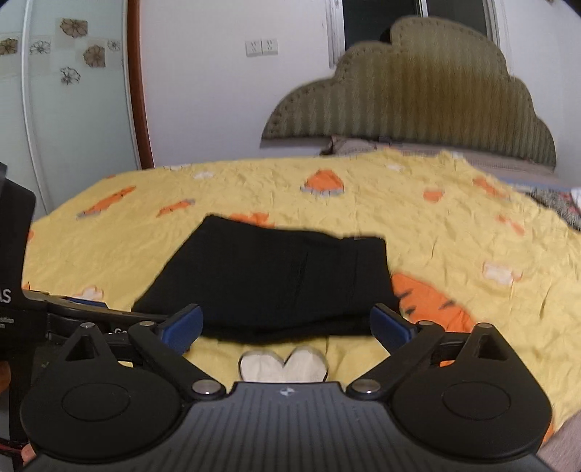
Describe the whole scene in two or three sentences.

A bed with a yellow, orange-patterned cover fills most of the view, with a folded black cloth lying on it and a scalloped, padded headboard at the far end. Black and blue gripper parts are in the foreground. Behind the bed are a pale wall, a window and, on the left, pale panels with dark floral designs.

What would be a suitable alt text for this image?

A gripper faces a folded black cloth on a yellow patterned bed.

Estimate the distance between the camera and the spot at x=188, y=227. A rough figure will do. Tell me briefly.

Approximately 17 inches.

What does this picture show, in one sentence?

The picture shows a black and blue gripper in front of a folded dark cloth on a bed with a yellow patterned cover.

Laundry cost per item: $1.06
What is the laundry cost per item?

The laundry cost per item is $1.06.

